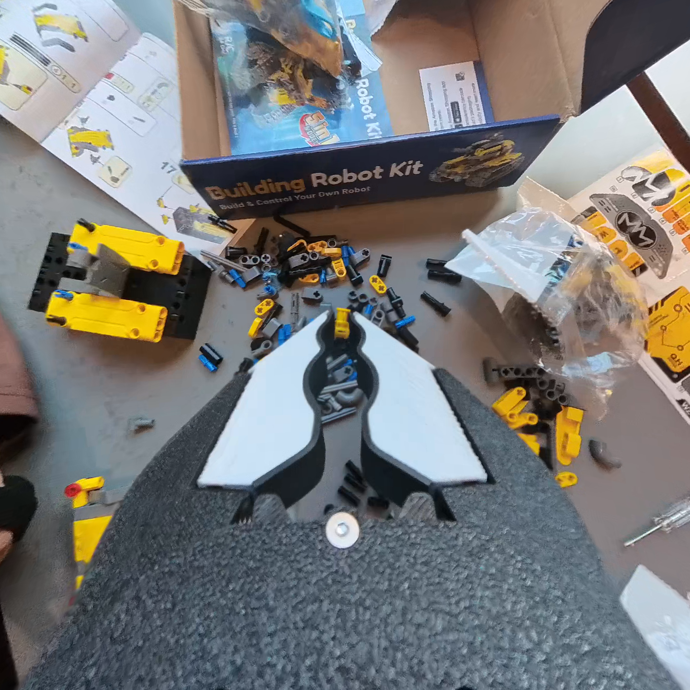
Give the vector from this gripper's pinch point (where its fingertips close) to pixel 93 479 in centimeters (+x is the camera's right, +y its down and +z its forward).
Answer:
(-16.6, 10.3, 3.8)

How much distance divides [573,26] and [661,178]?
0.448 feet

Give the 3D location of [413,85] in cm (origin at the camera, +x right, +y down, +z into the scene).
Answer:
(5.6, -21.1, 23.6)

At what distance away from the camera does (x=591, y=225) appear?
0.723 ft

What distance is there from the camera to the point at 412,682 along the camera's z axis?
3.7cm

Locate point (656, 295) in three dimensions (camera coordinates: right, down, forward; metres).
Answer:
(0.228, -0.036, 0.212)

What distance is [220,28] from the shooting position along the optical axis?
0.234 meters

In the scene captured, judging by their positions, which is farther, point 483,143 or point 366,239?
point 366,239

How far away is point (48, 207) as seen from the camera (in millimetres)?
231

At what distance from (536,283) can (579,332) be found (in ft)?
0.134

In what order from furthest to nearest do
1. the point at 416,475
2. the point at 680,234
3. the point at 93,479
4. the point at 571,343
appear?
the point at 680,234 → the point at 93,479 → the point at 571,343 → the point at 416,475

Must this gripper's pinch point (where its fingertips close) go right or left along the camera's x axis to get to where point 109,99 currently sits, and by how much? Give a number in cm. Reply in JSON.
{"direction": "left", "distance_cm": 18.7}

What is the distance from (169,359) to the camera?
214 millimetres

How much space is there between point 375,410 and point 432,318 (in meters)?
0.149

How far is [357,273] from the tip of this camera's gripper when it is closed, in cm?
7.3

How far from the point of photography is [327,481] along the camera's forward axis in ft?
0.656

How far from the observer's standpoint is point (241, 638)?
0.131 feet

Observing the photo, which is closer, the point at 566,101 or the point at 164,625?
the point at 164,625

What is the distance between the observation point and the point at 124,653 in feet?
0.126

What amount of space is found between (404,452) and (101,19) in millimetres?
389

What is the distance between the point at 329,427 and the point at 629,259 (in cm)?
25.4

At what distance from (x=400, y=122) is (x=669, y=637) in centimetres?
37.9

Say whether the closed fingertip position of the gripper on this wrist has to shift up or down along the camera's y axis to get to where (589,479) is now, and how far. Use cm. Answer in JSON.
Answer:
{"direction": "down", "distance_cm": 10.5}

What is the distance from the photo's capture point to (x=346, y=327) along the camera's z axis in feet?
0.474

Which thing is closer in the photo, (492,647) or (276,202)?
(492,647)

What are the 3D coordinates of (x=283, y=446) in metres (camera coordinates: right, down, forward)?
(-0.015, 0.025, 0.071)

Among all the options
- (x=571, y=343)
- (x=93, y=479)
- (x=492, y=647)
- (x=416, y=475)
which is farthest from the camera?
(x=93, y=479)
